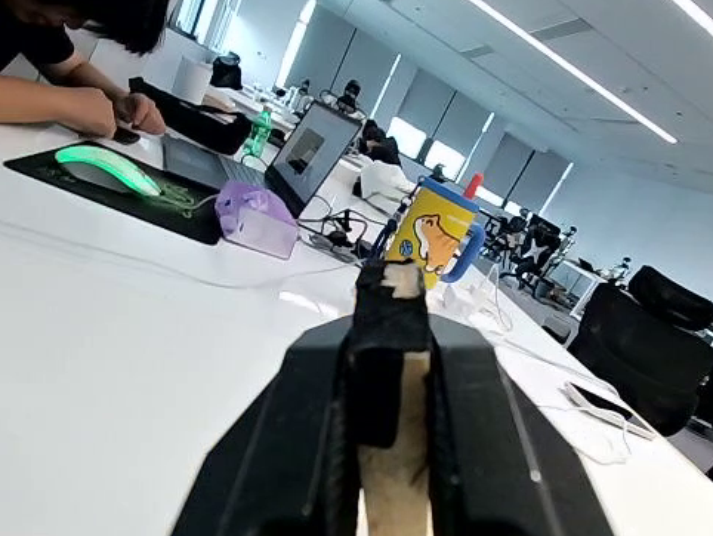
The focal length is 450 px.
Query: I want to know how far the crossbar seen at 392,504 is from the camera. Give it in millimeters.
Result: 79 millimeters
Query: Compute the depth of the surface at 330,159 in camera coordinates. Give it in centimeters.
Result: 92.9 centimeters
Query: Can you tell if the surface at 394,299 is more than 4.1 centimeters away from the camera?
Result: yep
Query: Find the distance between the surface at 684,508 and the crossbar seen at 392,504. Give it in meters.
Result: 0.636 meters
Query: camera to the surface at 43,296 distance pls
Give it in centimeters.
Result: 35.0 centimeters
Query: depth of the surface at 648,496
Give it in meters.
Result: 0.494 meters
